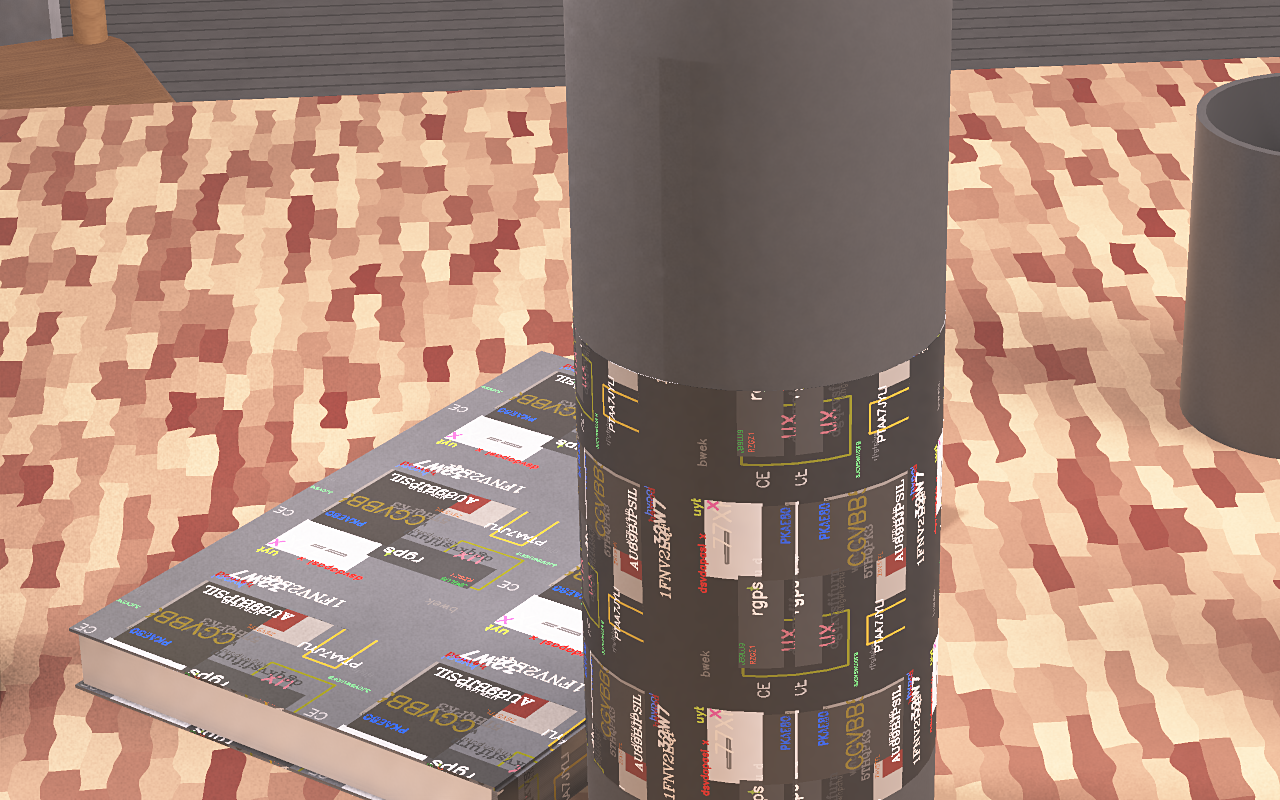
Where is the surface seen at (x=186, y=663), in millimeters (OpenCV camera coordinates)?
(-125, 73, 890)

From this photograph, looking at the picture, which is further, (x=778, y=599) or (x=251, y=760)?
(x=251, y=760)

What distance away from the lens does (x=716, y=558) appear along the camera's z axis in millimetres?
744

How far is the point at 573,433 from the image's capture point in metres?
1.015

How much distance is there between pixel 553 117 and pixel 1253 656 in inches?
19.44

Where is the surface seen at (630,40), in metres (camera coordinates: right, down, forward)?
(-0.002, -0.078, 0.701)

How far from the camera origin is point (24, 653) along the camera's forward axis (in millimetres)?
936

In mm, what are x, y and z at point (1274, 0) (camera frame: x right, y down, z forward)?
(812, -511, 4132)

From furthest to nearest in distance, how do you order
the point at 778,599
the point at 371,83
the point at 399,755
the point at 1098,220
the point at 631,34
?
the point at 371,83, the point at 1098,220, the point at 399,755, the point at 778,599, the point at 631,34

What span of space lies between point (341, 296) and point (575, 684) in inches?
12.72

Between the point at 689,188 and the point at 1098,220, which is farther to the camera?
the point at 1098,220

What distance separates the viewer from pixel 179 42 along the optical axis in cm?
407.0

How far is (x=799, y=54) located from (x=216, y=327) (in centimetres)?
48.8

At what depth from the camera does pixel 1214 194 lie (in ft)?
3.329

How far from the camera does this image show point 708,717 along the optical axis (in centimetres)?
76.3

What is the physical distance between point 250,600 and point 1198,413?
0.324 metres

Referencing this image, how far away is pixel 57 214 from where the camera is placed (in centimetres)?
124.0

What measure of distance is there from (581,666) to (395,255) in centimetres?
34.6

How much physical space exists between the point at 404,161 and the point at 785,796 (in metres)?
0.561

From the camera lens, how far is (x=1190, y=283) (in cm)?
104.2

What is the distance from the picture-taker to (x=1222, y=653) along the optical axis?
922mm

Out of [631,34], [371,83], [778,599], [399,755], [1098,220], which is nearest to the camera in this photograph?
[631,34]
